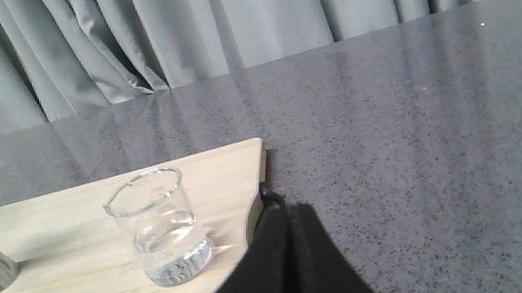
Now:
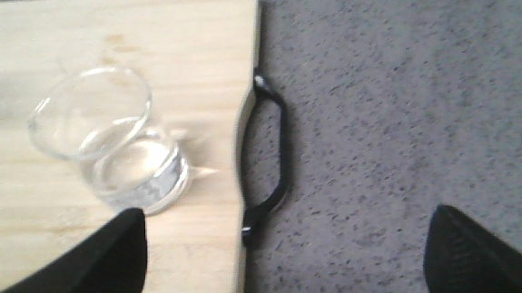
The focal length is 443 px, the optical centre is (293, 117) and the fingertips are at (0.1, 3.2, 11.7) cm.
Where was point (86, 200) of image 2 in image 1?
[136, 284]
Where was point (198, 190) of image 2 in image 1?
[219, 260]
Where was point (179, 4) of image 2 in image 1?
[206, 158]
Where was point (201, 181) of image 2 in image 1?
[220, 255]
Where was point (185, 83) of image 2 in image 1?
[210, 200]
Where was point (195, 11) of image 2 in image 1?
[218, 159]
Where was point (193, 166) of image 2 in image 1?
[215, 246]
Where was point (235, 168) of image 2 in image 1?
[246, 241]
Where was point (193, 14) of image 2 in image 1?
[216, 161]
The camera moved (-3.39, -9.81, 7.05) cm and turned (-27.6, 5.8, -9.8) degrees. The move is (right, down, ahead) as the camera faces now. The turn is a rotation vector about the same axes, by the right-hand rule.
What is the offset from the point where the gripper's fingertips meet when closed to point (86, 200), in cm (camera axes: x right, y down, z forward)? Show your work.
Match in image 1: (136, 284)
Lens distortion: small
Without the rotation = (136, 284) rotated by (27.6, -5.8, 9.8) degrees = (83, 33)
Parallax in y = 33 - 200 = -167 px
Pixels from centre = 33 - 117 = -84 px
Depth = (focal length × move down - pixels from centre × move ahead) / parallax = (443 × (-9.81) - (-84) × 7.05) / (-167) = (-4345.83 - (-592.2)) / (-167) = -3753.63 / (-167) = 22.5 cm
Right of the camera = (x - centre x) × depth / focal length = (86 - 293) × 22.5 / 443 = -10.5 cm
Down from the camera = (y - centre y) × depth / focal length = (200 - 117) × 22.5 / 443 = 4.2 cm
Offset = (right, down, depth) - fingertips = (-10.5, 4.2, 22.5) - (0.1, 3.2, 11.7) = (-10.6, 1.0, 10.8) cm
Between the fingers? no
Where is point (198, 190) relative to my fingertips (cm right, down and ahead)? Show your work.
Match in image 1: (219, 260)
Lens distortion: small
Without the rotation = (219, 260) rotated by (27.6, -5.8, 9.8) degrees = (169, 24)
Parallax in y = 24 - 190 = -166 px
Pixels from centre = 24 - 117 = -93 px
Depth = (focal length × move down - pixels from centre × move ahead) / parallax = (443 × (-9.81) - (-93) × 7.05) / (-166) = (-4345.83 - (-655.65)) / (-166) = -3690.18 / (-166) = 22.2 cm
Right of the camera = (x - centre x) × depth / focal length = (198 - 293) × 22.2 / 443 = -4.8 cm
Down from the camera = (y - centre y) × depth / focal length = (190 - 117) × 22.2 / 443 = 3.7 cm
Offset = (right, down, depth) - fingertips = (-4.8, 3.7, 22.2) - (0.1, 3.2, 11.7) = (-4.9, 0.5, 10.5) cm
Between the fingers? no
